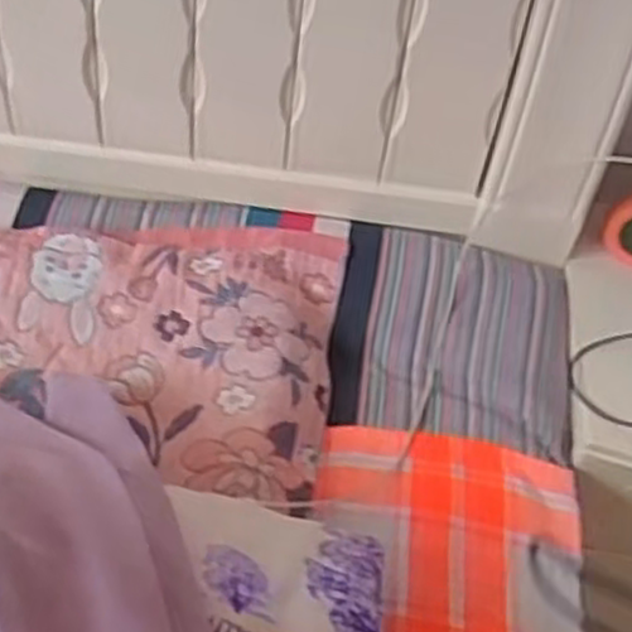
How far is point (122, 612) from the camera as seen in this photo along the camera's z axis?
57.7 centimetres

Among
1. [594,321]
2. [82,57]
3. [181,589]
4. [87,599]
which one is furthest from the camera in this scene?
[594,321]

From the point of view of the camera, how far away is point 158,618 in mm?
589

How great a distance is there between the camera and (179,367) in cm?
91.8

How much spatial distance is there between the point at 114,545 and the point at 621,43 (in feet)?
3.17

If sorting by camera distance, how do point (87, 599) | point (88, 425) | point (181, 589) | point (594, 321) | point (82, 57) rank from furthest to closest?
point (594, 321), point (82, 57), point (88, 425), point (181, 589), point (87, 599)

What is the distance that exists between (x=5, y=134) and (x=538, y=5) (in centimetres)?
56.7

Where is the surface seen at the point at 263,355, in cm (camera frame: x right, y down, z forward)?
(-5.4, 3.8, 92.5)

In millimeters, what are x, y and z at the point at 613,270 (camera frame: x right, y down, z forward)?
(330, -54, 1068)

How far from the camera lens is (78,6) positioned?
0.84m

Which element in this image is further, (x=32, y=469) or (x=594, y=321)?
(x=594, y=321)

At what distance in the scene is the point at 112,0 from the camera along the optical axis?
0.83 meters

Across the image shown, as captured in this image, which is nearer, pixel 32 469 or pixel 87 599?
pixel 87 599

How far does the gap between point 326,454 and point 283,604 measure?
9.86 inches

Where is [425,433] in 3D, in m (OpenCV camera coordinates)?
(0.108, 0.116, 0.959)

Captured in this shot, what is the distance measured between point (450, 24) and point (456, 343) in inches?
13.17

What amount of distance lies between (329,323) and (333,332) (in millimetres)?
10

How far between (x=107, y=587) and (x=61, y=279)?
42.7 centimetres

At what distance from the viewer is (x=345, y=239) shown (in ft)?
3.37

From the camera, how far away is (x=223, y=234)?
3.308 feet

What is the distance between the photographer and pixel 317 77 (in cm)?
90.4

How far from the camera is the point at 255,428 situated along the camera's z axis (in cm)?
87.6

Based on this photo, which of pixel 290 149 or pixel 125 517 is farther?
pixel 290 149
